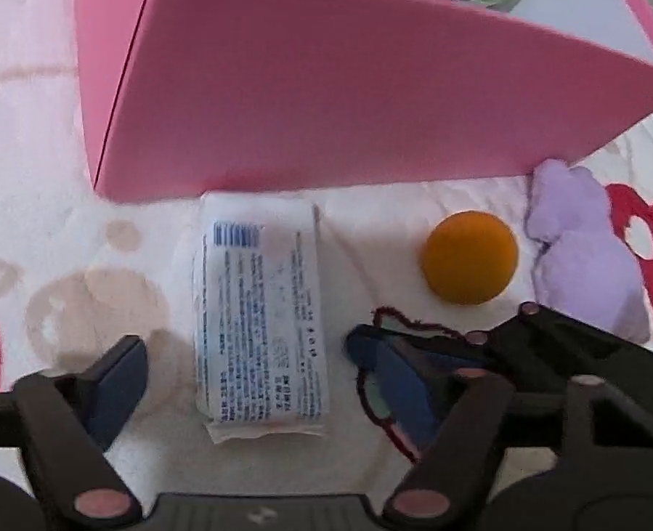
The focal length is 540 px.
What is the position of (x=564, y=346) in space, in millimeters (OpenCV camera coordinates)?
(83, 29, 176)

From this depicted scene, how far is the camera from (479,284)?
8.65 inches

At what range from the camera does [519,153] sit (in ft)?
0.83

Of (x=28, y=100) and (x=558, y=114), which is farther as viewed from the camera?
(x=558, y=114)

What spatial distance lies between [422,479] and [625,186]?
35.0 cm

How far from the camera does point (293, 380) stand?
0.556ft

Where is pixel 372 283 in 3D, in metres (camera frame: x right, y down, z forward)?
(0.019, 0.007, 0.219)

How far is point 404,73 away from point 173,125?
67 millimetres

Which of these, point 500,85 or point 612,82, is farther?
point 612,82

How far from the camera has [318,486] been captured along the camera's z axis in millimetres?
179

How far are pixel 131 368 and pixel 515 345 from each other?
125 mm

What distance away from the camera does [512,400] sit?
98 millimetres

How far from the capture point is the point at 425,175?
24.3 centimetres

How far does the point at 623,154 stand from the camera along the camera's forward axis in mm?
358

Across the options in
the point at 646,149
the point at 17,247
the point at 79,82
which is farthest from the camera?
the point at 646,149

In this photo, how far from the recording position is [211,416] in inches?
6.16

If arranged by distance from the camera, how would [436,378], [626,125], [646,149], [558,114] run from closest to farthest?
[436,378]
[558,114]
[626,125]
[646,149]

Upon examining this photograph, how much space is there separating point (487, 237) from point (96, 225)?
0.15m

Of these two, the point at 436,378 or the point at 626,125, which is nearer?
the point at 436,378

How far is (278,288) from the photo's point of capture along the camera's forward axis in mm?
178

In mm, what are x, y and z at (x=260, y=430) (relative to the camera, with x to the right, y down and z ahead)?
(-20, 52, 164)

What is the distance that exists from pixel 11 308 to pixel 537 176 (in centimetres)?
25.2
